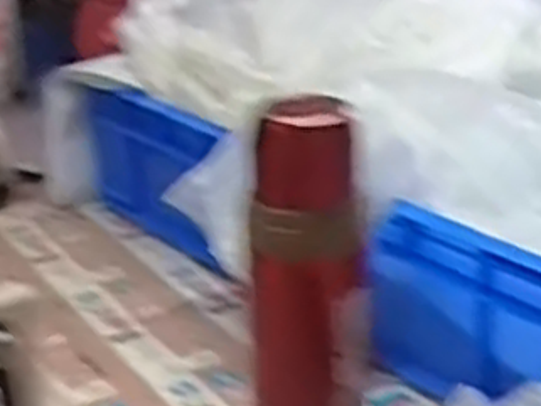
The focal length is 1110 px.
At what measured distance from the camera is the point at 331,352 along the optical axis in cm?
62.6

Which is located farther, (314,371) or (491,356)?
(491,356)

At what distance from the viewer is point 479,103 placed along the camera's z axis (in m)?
0.927

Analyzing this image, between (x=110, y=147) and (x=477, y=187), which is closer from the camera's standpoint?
(x=477, y=187)

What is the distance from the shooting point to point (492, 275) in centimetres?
74.5

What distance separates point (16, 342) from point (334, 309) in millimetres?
305

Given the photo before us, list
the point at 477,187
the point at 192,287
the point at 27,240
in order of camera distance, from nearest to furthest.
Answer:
the point at 477,187 < the point at 192,287 < the point at 27,240

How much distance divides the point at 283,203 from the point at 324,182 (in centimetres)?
2.9

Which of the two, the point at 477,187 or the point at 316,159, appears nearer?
the point at 316,159

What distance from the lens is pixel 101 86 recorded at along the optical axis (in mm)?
1064

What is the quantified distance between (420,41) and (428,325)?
236mm

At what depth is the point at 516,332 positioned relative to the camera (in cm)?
76.0

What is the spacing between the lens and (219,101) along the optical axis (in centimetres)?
110.5

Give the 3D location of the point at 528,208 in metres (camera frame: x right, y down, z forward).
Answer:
(0.203, 0.005, 0.898)

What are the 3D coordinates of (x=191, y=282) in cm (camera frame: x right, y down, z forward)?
(-7.5, 7.4, 103.1)

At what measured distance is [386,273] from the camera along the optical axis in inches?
34.34

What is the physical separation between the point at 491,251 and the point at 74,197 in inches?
22.12

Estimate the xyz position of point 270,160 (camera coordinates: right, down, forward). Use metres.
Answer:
(-0.001, -0.023, 0.619)

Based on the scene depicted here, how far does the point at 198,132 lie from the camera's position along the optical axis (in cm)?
105.9

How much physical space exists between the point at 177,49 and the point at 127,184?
0.155 metres

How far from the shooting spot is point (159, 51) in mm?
1104

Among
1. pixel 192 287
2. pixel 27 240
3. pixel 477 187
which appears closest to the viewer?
pixel 477 187

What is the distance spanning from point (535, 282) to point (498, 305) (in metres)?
0.037
